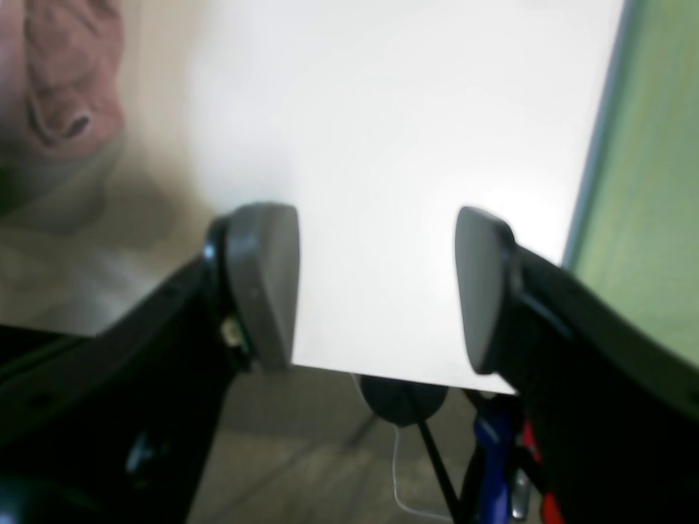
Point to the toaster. Not in view.
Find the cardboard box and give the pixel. No cardboard box in this image.
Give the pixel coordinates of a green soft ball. Green soft ball not visible.
